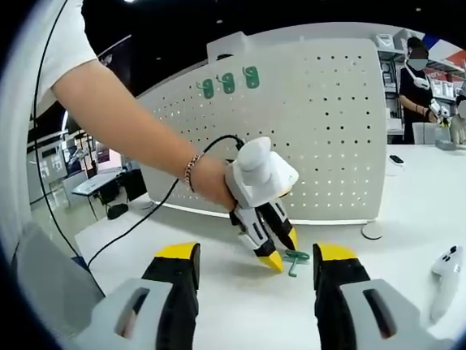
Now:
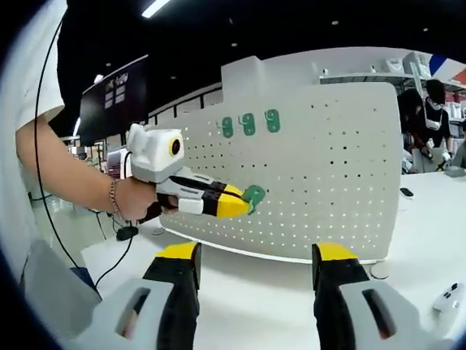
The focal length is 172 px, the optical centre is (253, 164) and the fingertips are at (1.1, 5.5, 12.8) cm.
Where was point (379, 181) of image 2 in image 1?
[363, 133]
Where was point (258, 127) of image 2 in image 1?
[237, 84]
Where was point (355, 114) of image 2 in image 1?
[335, 67]
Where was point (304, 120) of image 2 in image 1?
[283, 75]
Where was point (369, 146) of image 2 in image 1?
[351, 98]
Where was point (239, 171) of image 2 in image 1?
[220, 131]
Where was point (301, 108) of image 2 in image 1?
[280, 64]
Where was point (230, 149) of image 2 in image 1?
[211, 110]
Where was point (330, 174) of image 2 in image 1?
[311, 126]
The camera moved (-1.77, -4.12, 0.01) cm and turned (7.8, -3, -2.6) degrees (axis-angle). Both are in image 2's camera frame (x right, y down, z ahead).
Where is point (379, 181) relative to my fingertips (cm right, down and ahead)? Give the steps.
In image 1: (363, 133)
Lens distortion: too large to triangulate
Depth ≈ 25.2 cm
Right of the camera ≈ 23.1 cm
Down from the camera ≈ 3.2 cm
Offset = (right, down, depth) - fingertips = (23.1, 3.2, 25.2) - (1.1, 5.5, 12.8) = (22.0, -2.3, 12.4) cm
Is that point where the fingertips would close? no
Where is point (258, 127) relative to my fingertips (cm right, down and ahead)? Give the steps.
In image 1: (237, 84)
Lens distortion: too large to triangulate
Depth ≈ 33.5 cm
Right of the camera ≈ 1.1 cm
Down from the camera ≈ -7.4 cm
Offset = (right, down, depth) - fingertips = (1.1, -7.4, 33.5) - (1.1, 5.5, 12.8) = (0.0, -12.9, 20.7) cm
Is that point where the fingertips would close? no
